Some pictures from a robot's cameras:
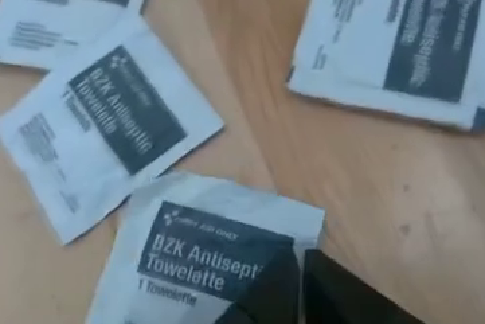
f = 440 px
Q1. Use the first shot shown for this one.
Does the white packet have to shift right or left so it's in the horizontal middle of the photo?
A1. right

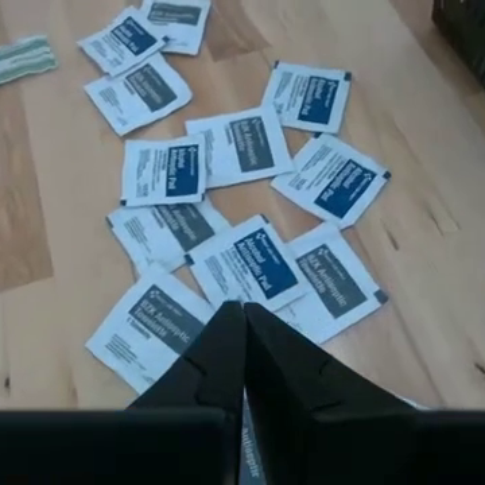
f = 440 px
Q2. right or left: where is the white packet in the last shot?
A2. right

